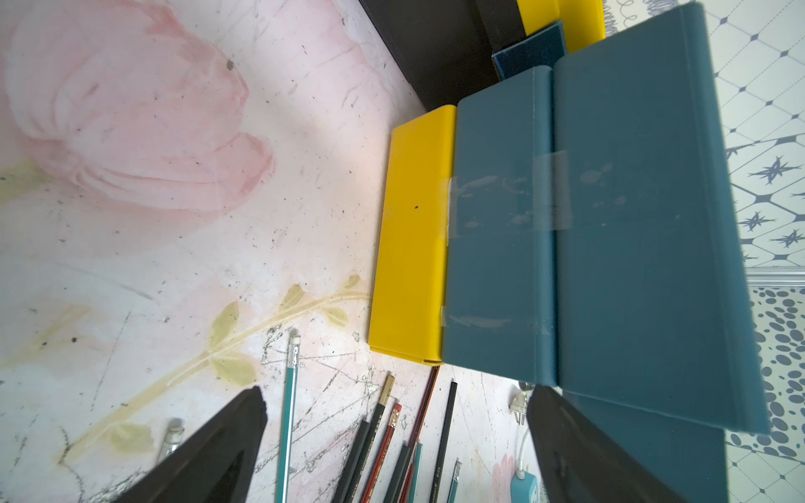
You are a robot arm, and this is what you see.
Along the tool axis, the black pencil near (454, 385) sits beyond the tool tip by 0.187 meters.
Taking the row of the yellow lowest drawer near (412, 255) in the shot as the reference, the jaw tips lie below it.
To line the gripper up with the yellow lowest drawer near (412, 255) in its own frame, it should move 0.013 meters to the right and 0.025 meters down.
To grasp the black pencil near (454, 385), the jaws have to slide right.
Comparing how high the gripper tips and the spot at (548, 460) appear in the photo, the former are higher.
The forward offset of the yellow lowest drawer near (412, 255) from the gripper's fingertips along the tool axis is 0.142 meters.
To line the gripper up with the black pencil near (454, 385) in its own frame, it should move 0.074 meters to the right and 0.228 meters down.
